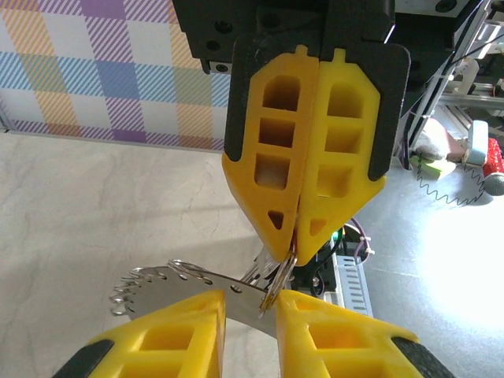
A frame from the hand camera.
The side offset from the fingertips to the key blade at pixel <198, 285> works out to 1.8 centimetres left.
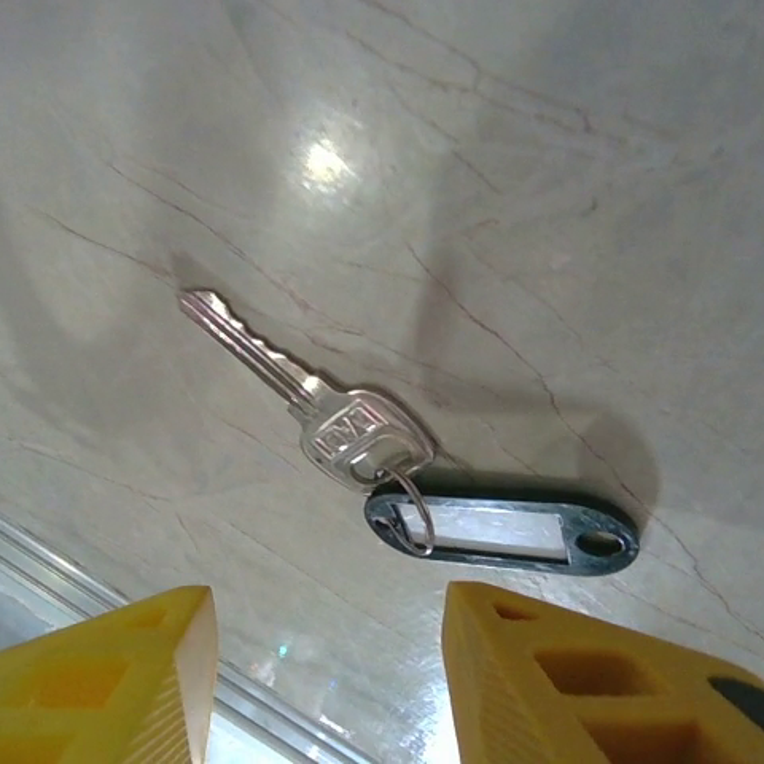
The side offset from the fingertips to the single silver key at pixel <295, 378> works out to 0.6 centimetres left.
